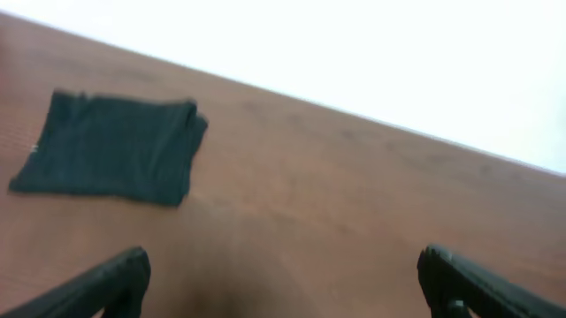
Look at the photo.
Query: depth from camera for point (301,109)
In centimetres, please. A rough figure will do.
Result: Around 59 cm.
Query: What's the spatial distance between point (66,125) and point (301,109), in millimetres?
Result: I get 388 mm.
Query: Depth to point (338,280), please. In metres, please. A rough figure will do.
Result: Its depth is about 0.31 m.
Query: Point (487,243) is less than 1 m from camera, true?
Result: yes
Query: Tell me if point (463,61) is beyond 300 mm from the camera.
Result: yes
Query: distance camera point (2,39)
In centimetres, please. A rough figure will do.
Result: It's roughly 47 cm from the lens.
